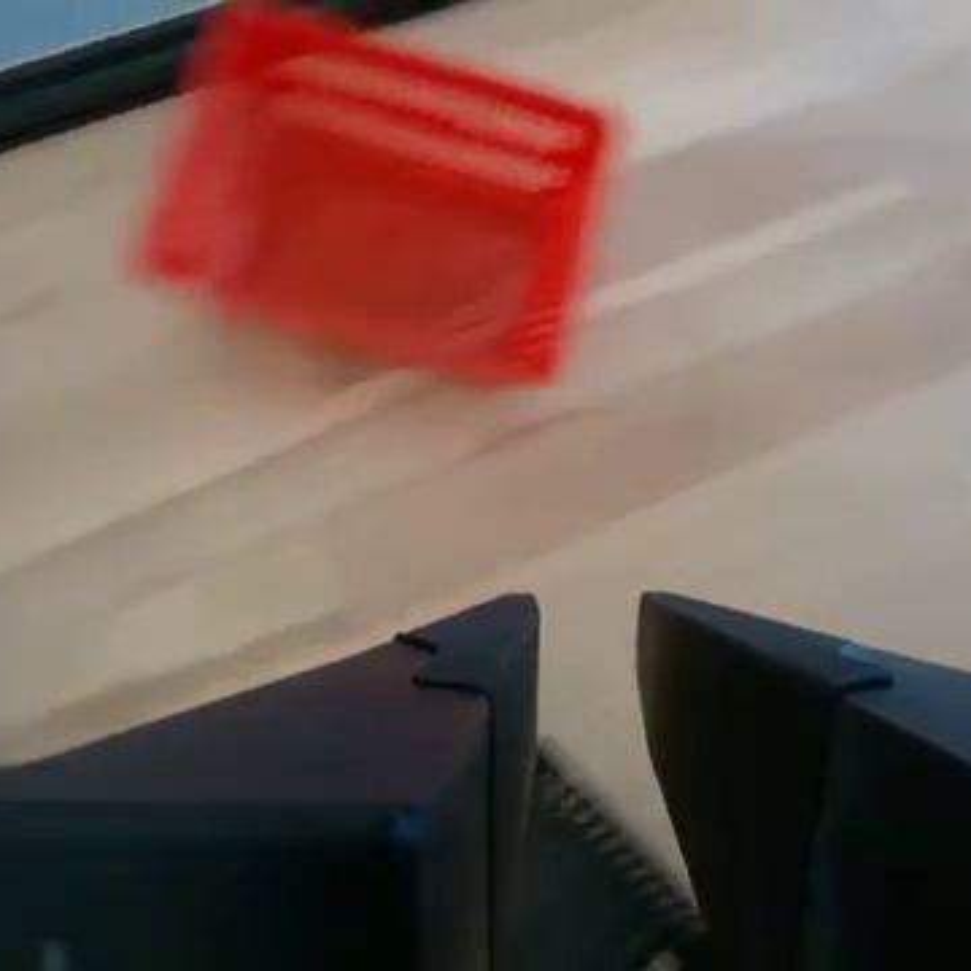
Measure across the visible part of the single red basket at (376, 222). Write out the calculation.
Real span ≈ 14.9 cm
Edge pixels: (178, 135), (585, 260)
Span in the image = sqrt((585 - 178)^2 + (260 - 135)^2) = 426 px
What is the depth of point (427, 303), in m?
0.355
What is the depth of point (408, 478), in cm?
34.5
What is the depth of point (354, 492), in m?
0.342
